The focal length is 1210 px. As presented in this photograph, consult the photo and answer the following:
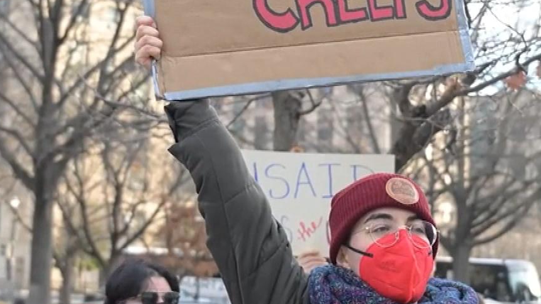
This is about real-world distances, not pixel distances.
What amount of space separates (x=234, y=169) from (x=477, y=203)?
32.0 metres

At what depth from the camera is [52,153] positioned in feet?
83.0

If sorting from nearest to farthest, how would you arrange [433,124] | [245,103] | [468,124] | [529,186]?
[433,124], [245,103], [468,124], [529,186]

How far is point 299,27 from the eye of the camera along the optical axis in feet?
9.83

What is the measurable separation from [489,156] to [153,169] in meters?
19.5

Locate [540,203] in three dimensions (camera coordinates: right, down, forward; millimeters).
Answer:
(8661, 1671, 38514)

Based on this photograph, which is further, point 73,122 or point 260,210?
point 73,122

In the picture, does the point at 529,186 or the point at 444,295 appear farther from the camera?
the point at 529,186

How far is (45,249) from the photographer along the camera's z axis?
27.4 metres

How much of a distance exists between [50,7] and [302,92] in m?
18.1

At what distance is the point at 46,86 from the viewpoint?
25.4m

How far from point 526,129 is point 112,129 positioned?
1041 cm

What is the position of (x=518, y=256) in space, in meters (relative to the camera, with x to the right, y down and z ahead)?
(16.16, 6.85, 78.59)

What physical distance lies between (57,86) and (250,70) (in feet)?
78.0

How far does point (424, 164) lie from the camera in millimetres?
29798

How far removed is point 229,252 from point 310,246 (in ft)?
16.1

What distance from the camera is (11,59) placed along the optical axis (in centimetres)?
2799

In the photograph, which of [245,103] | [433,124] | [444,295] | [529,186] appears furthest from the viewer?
[529,186]

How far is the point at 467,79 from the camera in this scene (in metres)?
8.36

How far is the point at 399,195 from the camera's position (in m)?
2.76

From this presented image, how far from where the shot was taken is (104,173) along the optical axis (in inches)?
1942

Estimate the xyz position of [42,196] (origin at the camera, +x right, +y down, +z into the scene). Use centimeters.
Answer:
(-492, 95, 2661)

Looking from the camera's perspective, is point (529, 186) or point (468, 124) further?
point (529, 186)
